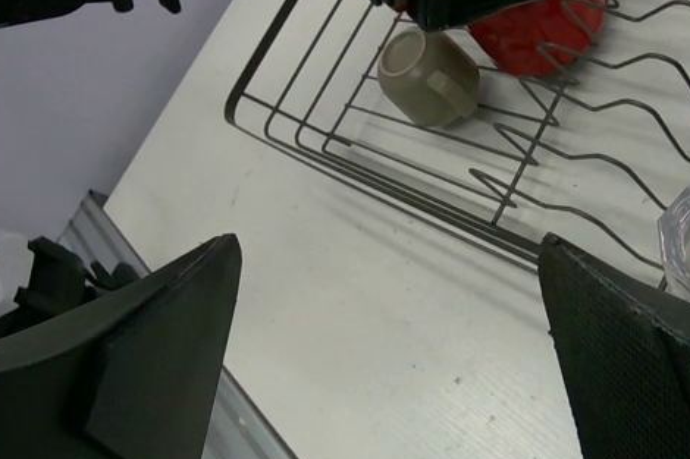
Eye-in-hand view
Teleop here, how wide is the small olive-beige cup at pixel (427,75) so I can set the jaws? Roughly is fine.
Maybe 8 centimetres.
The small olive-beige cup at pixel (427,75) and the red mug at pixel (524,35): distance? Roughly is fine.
Looks like 7 centimetres.
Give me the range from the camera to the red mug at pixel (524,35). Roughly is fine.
The depth is 37 centimetres.
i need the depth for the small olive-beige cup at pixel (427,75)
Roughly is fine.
It's roughly 40 centimetres from the lens.
